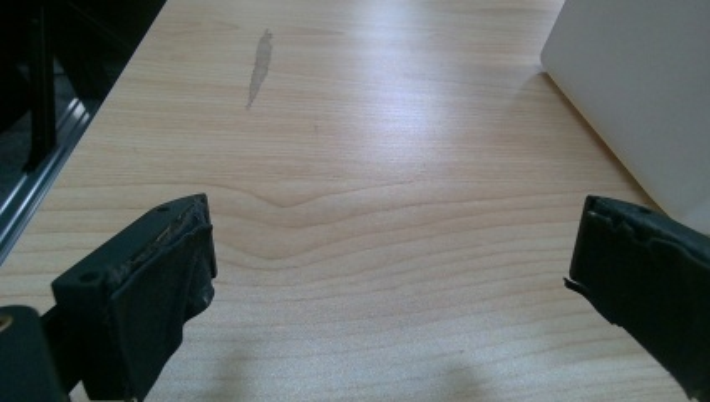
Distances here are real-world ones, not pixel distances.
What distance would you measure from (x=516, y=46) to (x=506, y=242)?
18.9 cm

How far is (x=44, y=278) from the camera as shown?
0.114 meters

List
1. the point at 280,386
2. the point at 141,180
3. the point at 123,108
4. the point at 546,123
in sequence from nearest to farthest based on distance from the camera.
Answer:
the point at 280,386
the point at 141,180
the point at 123,108
the point at 546,123

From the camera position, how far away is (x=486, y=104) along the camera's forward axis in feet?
0.693

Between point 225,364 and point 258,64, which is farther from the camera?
point 258,64

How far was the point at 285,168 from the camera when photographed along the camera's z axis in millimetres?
157

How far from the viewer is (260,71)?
0.204m

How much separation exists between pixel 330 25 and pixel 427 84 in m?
0.087

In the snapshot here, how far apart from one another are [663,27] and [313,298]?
0.641 ft

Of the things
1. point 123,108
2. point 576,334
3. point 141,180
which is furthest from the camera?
point 123,108

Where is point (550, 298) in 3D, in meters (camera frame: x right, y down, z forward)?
(0.071, 0.036, 0.131)

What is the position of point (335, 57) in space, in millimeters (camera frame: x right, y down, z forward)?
(-12, -88, 223)

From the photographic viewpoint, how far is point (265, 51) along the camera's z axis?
0.219m

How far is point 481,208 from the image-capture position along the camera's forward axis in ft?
0.514

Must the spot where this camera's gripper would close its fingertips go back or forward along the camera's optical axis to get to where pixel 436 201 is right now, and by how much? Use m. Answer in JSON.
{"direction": "forward", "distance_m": 0.044}

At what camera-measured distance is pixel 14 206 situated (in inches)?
25.05

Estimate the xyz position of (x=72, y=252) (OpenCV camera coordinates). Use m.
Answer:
(-0.095, 0.017, 0.121)

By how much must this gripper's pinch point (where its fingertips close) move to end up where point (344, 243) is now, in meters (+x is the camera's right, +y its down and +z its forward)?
(-0.014, 0.014, 0.024)

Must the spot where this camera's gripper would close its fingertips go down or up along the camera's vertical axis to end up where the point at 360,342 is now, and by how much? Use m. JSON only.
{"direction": "down", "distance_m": 0.042}

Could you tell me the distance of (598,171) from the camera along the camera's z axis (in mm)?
184

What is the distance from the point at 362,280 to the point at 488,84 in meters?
0.162

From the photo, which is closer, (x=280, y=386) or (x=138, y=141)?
(x=280, y=386)

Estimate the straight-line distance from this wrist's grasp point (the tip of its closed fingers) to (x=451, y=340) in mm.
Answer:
48

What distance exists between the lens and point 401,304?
123mm

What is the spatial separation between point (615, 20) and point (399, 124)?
0.410 feet

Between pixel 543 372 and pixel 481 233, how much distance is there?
0.176ft

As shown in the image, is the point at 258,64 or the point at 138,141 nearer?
the point at 138,141
